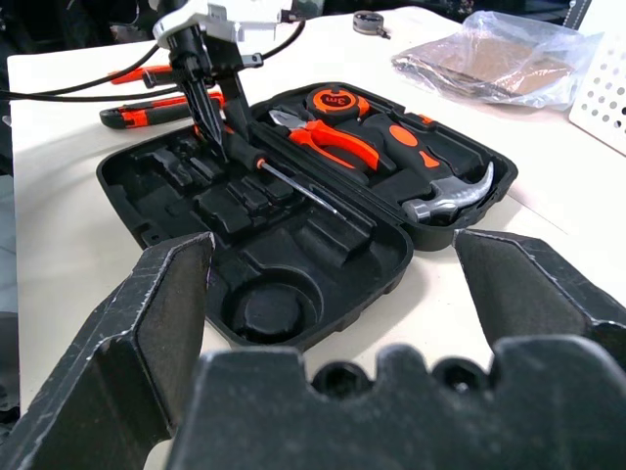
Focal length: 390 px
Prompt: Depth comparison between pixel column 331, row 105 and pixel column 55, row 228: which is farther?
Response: Looks like pixel column 331, row 105.

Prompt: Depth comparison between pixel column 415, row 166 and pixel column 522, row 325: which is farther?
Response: Looks like pixel column 415, row 166.

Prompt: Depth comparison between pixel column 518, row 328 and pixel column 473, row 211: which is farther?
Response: Looks like pixel column 473, row 211.

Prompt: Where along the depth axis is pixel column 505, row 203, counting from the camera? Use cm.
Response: Looks like 33.4 centimetres.

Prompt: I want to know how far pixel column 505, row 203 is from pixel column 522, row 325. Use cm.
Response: My estimate is 29.7 centimetres.

